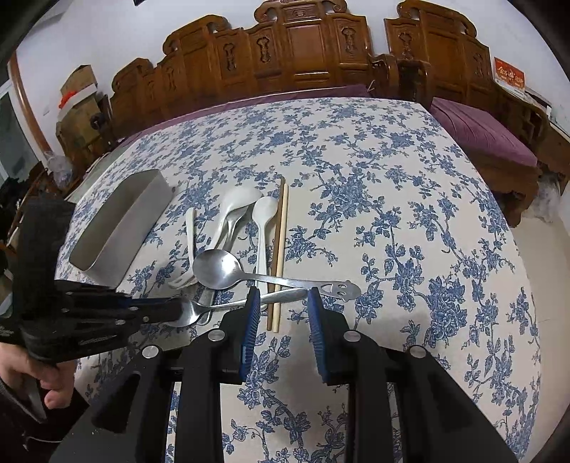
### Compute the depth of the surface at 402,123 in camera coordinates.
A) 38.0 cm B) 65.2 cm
A

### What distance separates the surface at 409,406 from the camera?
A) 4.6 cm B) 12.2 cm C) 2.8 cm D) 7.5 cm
A

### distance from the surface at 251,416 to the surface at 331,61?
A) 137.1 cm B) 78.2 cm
A

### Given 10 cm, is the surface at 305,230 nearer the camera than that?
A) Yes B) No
B

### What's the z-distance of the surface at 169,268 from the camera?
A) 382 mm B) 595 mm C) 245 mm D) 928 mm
C

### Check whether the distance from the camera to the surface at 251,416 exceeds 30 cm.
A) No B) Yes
A

